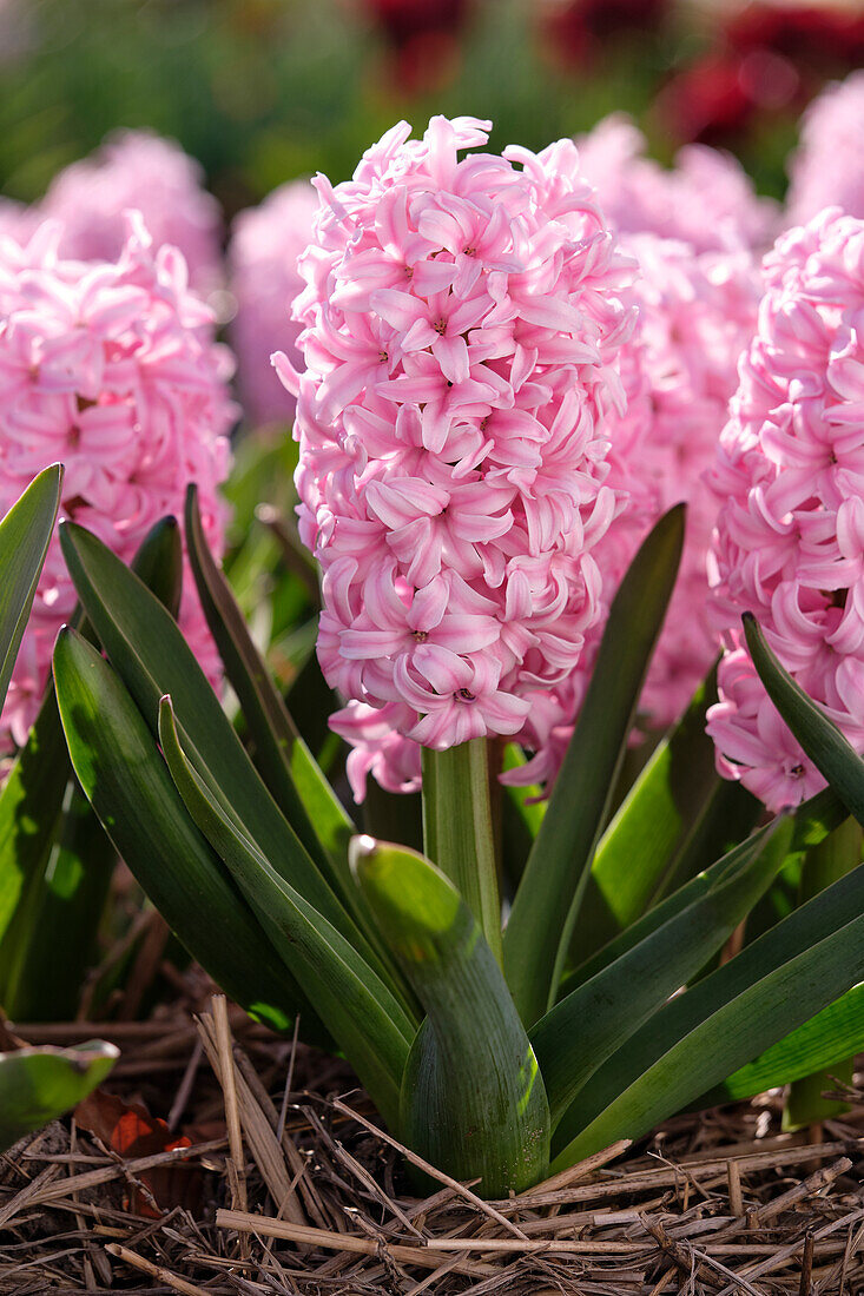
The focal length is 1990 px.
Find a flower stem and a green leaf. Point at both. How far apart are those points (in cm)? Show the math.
Flower stem: pixel (462, 828), depth: about 40.8 cm
Green leaf: pixel (587, 778), depth: about 44.2 cm
Offset across the image: about 2.9 cm
Depth offset = 44.2 - 40.8 = 3.4 cm
Distance = sqrt(offset across the image^2 + depth offset^2) = sqrt(2.9^2 + 3.4^2) = 4.5 cm
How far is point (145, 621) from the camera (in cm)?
42.6
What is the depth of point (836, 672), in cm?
40.6
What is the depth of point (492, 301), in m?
0.370
